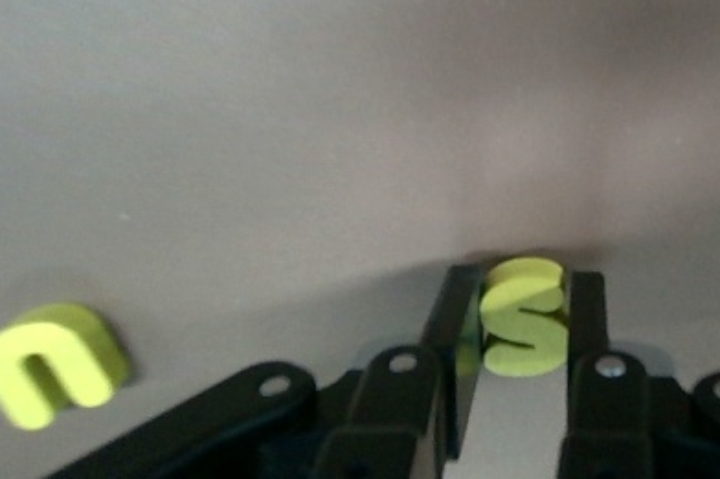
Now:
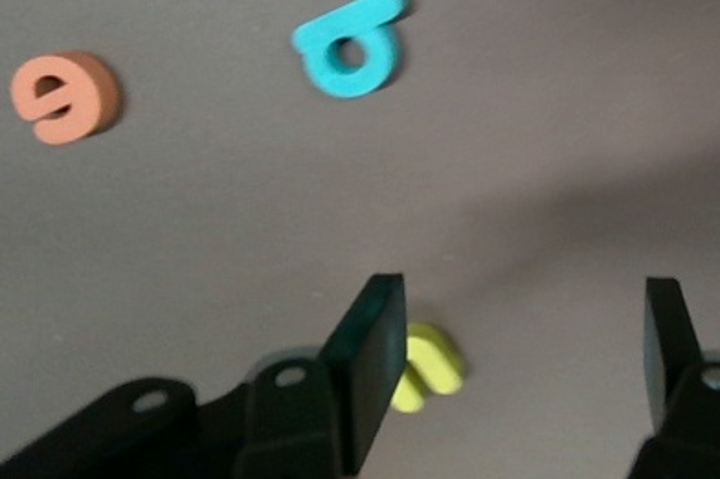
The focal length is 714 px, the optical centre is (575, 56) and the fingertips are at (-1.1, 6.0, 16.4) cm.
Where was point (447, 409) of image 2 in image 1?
[88, 426]
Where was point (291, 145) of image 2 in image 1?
out of view
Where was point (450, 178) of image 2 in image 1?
[138, 107]
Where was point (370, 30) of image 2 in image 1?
out of view
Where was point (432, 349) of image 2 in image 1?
[79, 342]
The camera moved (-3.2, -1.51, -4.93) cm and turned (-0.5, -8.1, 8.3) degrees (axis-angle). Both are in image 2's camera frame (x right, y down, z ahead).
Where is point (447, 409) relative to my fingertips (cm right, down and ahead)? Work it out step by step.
In image 1: (88, 426)
Lens distortion: small
Corrected for the turn = (88, 426) rotated by (0.5, 8.1, -8.3) degrees = (277, 445)
Disparity in x = 277 - 447 = -170 px
Pixels from centre = 277 - 575 = -298 px
Depth = (focal length * move right - pixels from centre * move ahead) / disparity = (714 * (-3.2) - (-298) * (-4.93)) / (-170) = (-2284.8 - 1469.14) / (-170) = -3753.94 / (-170) = 22.1 cm
Right of the camera ~ -4.0 cm
Down from the camera ~ 11.1 cm
Offset = (right, down, depth) - fingertips = (-4.0, 11.1, 22.1) - (-1.1, 6.0, 16.4) = (-2.9, 5.1, 5.7) cm
If I closed now, would that point be between the fingertips? no
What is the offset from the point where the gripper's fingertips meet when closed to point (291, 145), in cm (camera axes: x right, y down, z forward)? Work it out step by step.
In image 1: out of view, so can't triangulate
Depth by eye ~ 21.0 cm
Right of the camera = (x - centre x) * depth / focal length = (291 - 575) * 21.0 / 714 = -8.4 cm
Down from the camera = (y - centre y) * depth / focal length = (145 - 56) * 21.0 / 714 = 2.6 cm
Offset = (right, down, depth) - fingertips = (-8.4, 2.6, 21.0) - (-1.1, 6.0, 16.4) = (-7.3, -3.4, 4.6) cm
If I closed now, would that point be between the fingertips? no
